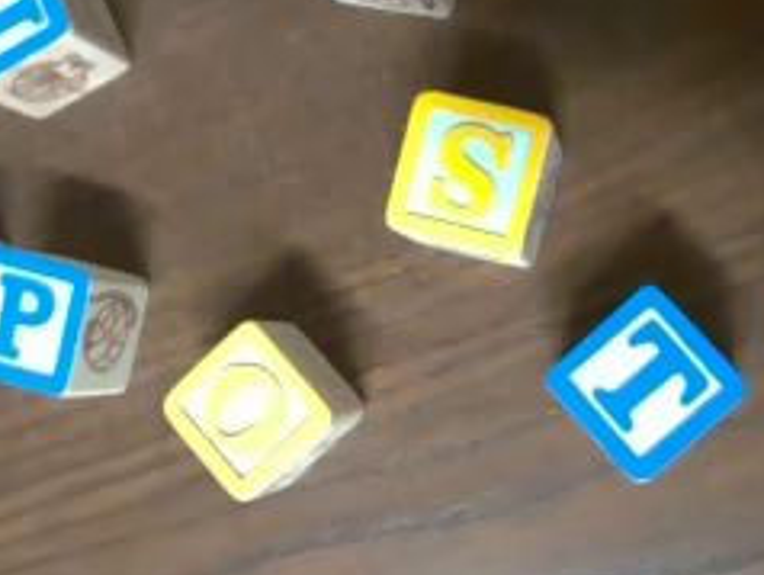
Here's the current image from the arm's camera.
**Any idea how wide the pale-yellow-topped cube near x=473, y=191 is (cm)? A rough figure will do.**
3

